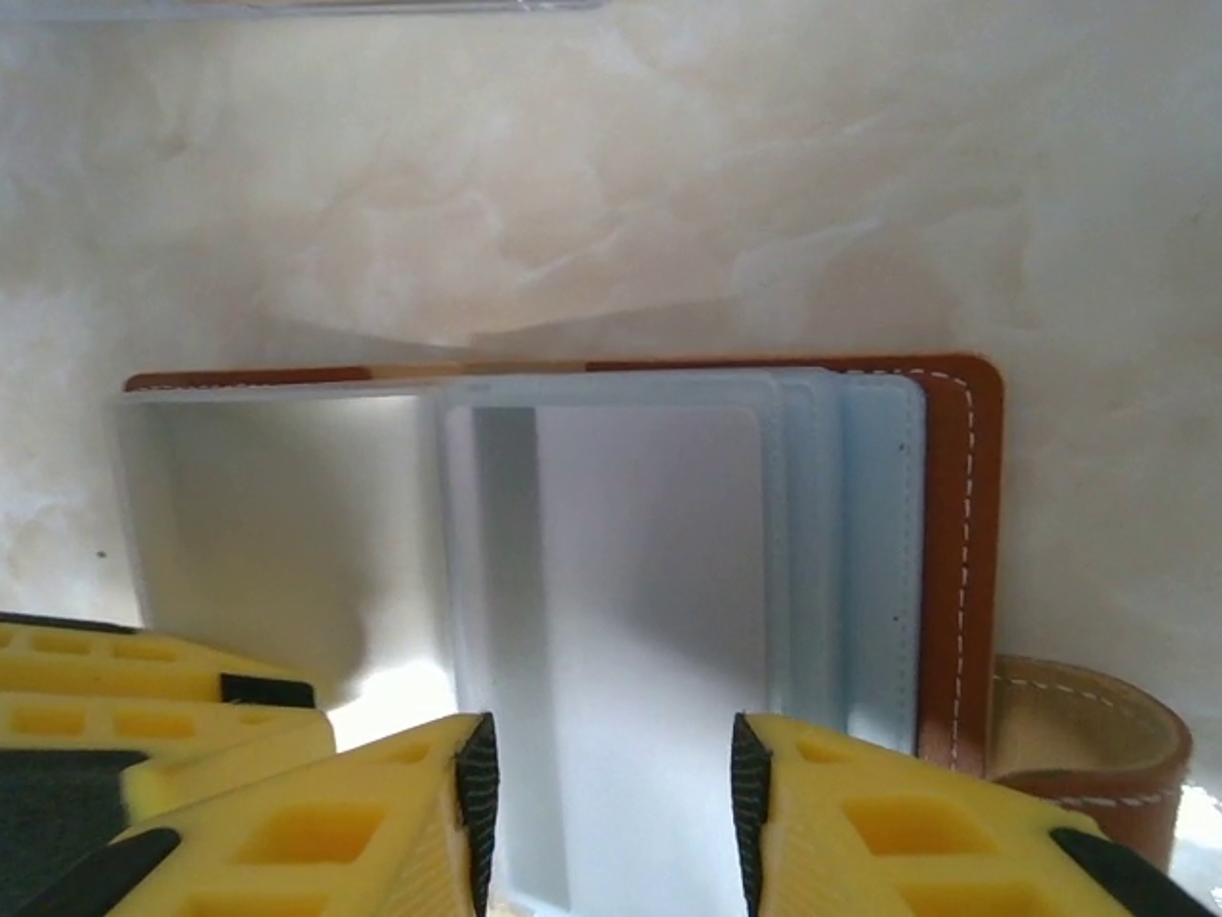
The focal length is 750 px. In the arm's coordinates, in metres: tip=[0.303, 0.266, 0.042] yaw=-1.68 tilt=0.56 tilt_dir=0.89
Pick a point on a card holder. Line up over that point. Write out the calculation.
Card holder: pixel (946, 554)
Going straight down, the gripper lands at: (680, 683)
Error right in the picture ≈ 0.035 m
Error up in the picture ≈ 0.023 m
Picture right, in the arm's axes = (cos(yaw), sin(yaw)) = (cos(-1.68), sin(-1.68)) = (-0.109, -0.994)
Picture up, in the arm's axes = (-sin(yaw), cos(yaw)) = (0.994, -0.109)
Move = error right * picture right + error up * picture up = 0.035 * (-0.109, -0.994) + 0.023 * (0.994, -0.109) = (0.019, -0.037) m
Target = tip + move = (0.303, 0.266) + (0.019, -0.037) = (0.322, 0.229) m
Length of the move = sqrt(0.019^2 + (-0.037)^2) = 0.042 m
Already lined up (within 0.02 m)? 0.042 >= 0.02, so no
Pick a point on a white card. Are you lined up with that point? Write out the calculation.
White card: pixel (650, 574)
Going straight down, the gripper lands at: (680, 683)
Error right in the picture ≈ -0.005 m
Error up in the picture ≈ 0.017 m
Picture right, in the arm's axes = (cos(yaw), sin(yaw)) = (cos(-1.68), sin(-1.68)) = (-0.109, -0.994)
Picture up, in the arm's axes = (-sin(yaw), cos(yaw)) = (0.994, -0.109)
Move = error right * picture right + error up * picture up = -0.005 * (-0.109, -0.994) + 0.017 * (0.994, -0.109) = (0.017, 0.003) m
Target = tip + move = (0.303, 0.266) + (0.017, 0.003) = (0.320, 0.269) m
Length of the move = sqrt(0.017^2 + 0.003^2) = 0.017 m
Lined up (within 0.02 m)? 0.017 < 0.02, so yes
